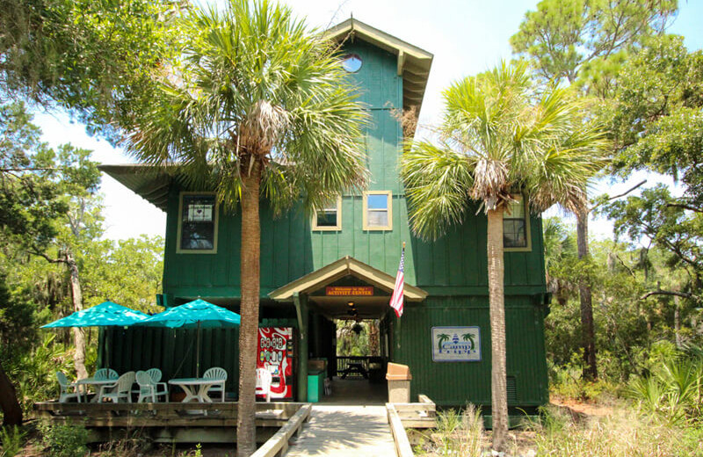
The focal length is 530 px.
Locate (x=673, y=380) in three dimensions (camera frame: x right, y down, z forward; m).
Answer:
(6.24, 2.95, 10.27)

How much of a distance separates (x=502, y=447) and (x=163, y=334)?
8.78 m

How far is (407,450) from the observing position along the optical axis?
24.0 feet

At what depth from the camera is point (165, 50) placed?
29.8ft

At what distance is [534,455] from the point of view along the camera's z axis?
8.59 meters

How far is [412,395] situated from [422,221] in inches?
177

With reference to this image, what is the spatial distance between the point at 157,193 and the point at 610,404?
12.8 meters

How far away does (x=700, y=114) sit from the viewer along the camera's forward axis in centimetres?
1224

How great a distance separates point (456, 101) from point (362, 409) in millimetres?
7263

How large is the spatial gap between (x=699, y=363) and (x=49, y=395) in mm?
16579

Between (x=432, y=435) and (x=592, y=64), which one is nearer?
(x=432, y=435)

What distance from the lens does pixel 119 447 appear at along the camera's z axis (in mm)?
10469

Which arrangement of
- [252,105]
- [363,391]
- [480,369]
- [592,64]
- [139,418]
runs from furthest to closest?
[592,64]
[363,391]
[480,369]
[139,418]
[252,105]

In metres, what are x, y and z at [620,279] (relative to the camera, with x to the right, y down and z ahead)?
(8.93, 1.67, 17.58)

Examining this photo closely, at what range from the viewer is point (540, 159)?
10859 mm

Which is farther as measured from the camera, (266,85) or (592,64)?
(592,64)

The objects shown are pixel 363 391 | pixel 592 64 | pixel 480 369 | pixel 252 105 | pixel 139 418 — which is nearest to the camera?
pixel 252 105

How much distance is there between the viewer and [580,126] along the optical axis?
37.9 ft

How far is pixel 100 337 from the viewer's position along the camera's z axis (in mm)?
13719

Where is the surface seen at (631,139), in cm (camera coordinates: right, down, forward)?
(798, -254, 1512)

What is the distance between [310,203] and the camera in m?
10.9

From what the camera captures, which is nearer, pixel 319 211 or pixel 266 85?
pixel 266 85

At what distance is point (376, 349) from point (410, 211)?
16.9 metres
